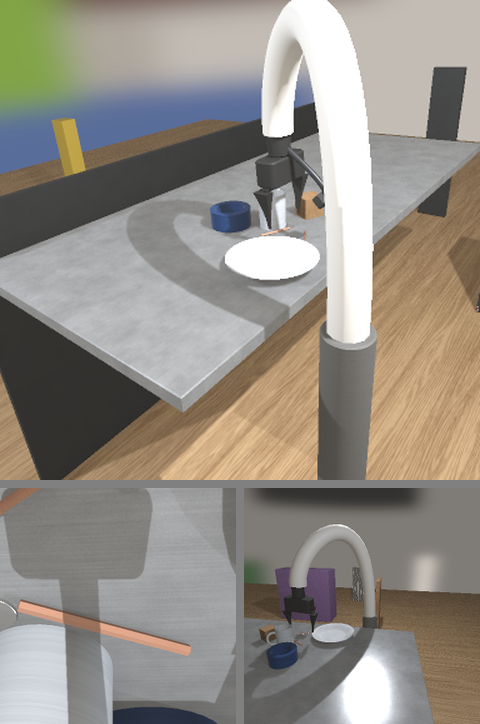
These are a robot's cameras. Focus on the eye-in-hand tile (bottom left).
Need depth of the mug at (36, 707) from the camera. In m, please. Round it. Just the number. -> 0.14
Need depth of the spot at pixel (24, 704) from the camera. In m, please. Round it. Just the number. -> 0.14
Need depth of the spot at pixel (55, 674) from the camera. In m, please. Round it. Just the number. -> 0.15
